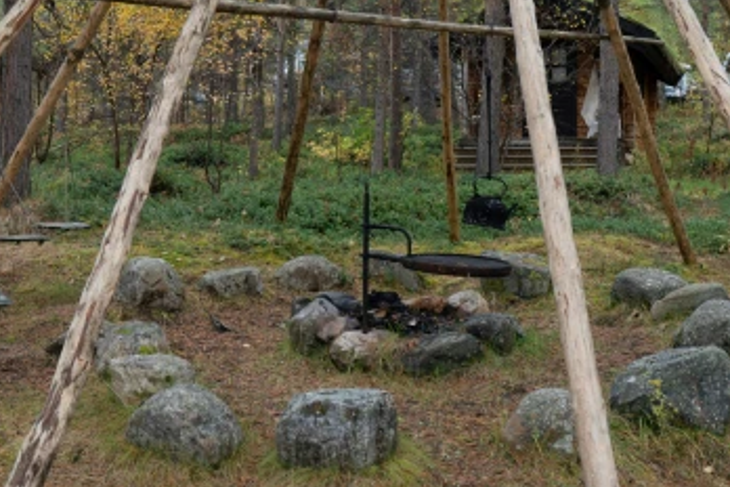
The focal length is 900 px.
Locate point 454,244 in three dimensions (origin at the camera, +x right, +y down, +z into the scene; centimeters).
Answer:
(93, -1, 960)

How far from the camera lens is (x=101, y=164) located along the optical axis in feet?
61.4

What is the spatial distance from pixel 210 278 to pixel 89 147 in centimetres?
1648

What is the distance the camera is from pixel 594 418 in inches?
112

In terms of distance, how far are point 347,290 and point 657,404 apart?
12.8 feet

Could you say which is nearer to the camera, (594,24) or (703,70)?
(703,70)

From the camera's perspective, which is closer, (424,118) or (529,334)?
(529,334)

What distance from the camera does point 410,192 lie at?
13606mm

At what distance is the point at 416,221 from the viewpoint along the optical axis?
39.4 ft

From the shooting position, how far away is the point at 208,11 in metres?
3.66

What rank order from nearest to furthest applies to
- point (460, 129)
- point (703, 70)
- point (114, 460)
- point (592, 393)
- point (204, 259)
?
point (592, 393) → point (703, 70) → point (114, 460) → point (204, 259) → point (460, 129)

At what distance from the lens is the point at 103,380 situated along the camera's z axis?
208 inches

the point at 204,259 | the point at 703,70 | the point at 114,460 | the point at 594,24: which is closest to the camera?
the point at 703,70

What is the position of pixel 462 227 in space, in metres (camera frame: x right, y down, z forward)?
(1.21, -0.22, 11.43)

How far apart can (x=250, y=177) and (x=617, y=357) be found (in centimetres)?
1347

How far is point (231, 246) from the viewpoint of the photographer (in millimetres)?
9967

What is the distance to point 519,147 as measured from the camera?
20.5m

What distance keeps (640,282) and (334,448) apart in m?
4.32

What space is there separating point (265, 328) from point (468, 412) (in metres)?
2.28

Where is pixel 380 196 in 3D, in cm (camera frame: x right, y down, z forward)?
(21, -70, 1296)

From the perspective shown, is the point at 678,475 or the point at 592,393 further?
the point at 678,475

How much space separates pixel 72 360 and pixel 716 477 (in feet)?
10.2

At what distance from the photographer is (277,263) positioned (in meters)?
9.46
